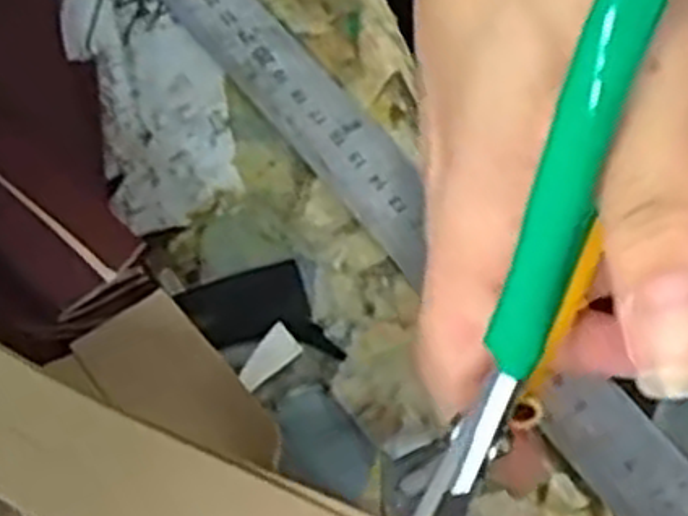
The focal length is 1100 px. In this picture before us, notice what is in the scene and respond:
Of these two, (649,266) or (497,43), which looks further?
(497,43)

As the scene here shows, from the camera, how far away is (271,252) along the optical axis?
0.315 meters

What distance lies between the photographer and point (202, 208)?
324 mm

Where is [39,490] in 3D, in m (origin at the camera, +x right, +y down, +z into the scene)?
(-0.061, 0.047, 0.227)

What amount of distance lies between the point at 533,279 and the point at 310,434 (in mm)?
124

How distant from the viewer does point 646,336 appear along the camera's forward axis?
0.162m

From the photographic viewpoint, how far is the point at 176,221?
12.66 inches

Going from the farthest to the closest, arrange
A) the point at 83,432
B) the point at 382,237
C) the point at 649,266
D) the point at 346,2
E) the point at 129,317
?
the point at 346,2 > the point at 382,237 > the point at 129,317 > the point at 83,432 > the point at 649,266

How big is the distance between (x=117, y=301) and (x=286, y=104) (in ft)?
0.286

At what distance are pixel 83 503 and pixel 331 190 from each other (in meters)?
0.132

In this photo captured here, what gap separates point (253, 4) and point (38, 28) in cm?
6.7

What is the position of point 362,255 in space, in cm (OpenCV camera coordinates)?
(0.5, -0.1, 31.6)

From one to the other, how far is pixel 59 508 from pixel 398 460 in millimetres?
93

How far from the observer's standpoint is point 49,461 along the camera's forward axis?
0.759ft

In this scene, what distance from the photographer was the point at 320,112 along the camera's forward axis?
0.335m

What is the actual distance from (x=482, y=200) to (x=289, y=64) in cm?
15.5

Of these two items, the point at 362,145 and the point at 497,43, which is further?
the point at 362,145

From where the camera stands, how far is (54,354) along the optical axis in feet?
0.916

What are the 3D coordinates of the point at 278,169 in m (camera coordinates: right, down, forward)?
(-0.020, -0.027, 0.330)

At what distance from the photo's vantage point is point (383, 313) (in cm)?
30.5

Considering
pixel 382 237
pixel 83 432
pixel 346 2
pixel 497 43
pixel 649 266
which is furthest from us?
pixel 346 2

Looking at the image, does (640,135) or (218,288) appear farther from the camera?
(218,288)

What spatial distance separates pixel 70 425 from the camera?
9.34 inches
